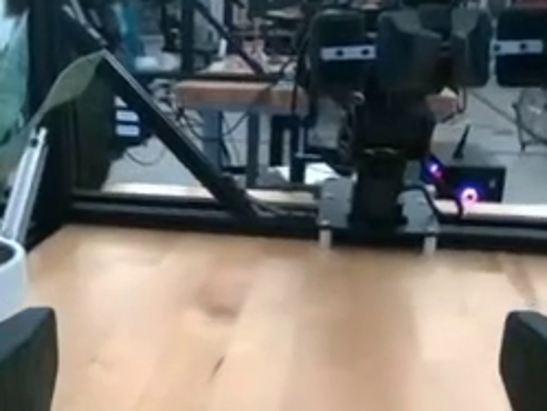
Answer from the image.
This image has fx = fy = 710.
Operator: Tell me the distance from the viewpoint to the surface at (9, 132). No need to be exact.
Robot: Around 50 centimetres.
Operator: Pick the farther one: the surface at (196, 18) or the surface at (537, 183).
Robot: The surface at (537, 183).
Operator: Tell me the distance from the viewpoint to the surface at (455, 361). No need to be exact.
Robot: Around 52 centimetres.
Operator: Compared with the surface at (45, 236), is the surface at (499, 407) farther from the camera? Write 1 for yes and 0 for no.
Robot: 0
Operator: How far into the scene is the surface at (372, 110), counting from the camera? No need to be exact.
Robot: Around 72 centimetres.
